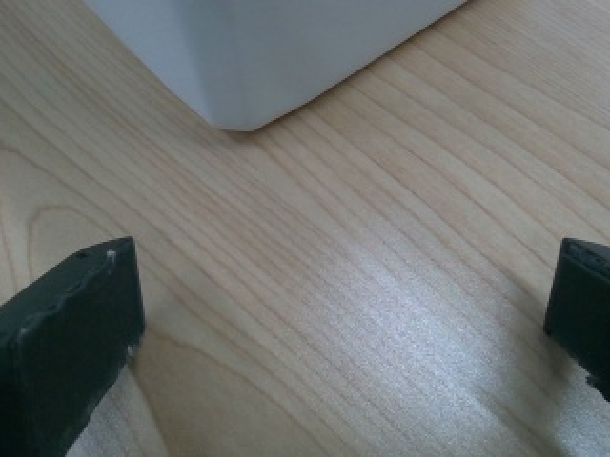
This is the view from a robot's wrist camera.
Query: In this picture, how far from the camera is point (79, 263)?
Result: 73 millimetres from the camera.
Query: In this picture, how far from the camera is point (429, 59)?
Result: 136 millimetres from the camera.
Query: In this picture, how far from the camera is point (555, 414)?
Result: 89 millimetres from the camera.
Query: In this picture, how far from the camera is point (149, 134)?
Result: 123 millimetres from the camera.
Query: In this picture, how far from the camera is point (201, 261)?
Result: 105 millimetres from the camera.
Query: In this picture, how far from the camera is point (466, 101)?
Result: 128 millimetres from the camera.
